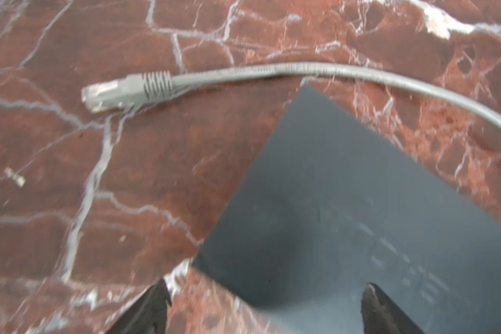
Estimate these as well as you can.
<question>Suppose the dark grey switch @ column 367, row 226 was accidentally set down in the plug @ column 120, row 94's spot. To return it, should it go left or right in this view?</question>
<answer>right</answer>
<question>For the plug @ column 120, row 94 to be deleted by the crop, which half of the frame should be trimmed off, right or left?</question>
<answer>left</answer>
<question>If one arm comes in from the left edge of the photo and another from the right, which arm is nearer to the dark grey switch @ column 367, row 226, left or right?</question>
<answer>right</answer>
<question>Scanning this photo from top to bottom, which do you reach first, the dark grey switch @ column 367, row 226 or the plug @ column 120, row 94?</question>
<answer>the plug</answer>
